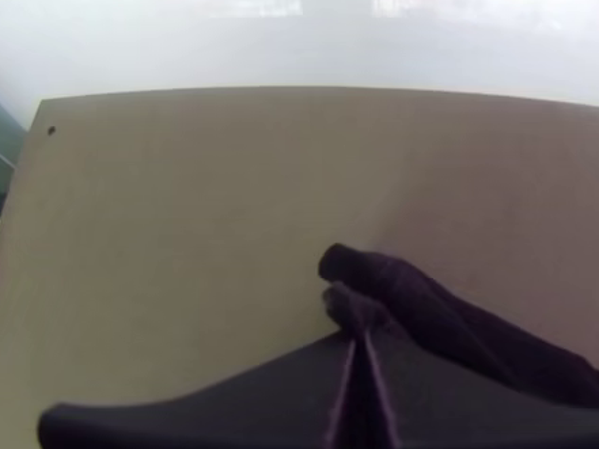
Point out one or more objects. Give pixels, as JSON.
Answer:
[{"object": "shirt", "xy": [511, 346]}]

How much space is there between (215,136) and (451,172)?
0.427 feet

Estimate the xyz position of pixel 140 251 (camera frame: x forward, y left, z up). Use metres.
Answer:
(0.241, 0.085, -0.014)

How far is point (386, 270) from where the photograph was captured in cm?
20.3

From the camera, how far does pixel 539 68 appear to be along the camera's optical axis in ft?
1.586

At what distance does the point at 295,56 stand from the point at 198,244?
0.371 metres

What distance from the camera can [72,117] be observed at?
286 mm

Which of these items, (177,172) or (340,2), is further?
(340,2)

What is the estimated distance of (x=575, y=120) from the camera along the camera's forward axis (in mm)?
226

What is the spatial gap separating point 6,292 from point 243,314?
0.522 feet

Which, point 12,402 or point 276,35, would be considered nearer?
point 12,402

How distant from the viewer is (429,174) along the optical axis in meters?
0.229

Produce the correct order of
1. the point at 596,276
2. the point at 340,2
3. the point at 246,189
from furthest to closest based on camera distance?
the point at 340,2 > the point at 246,189 > the point at 596,276

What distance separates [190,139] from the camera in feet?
0.854

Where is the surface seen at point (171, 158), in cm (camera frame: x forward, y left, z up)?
(25.8, 7.3, 3.7)

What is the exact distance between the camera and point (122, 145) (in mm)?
268

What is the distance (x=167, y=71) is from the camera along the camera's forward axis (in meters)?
0.587

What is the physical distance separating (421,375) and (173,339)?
175mm
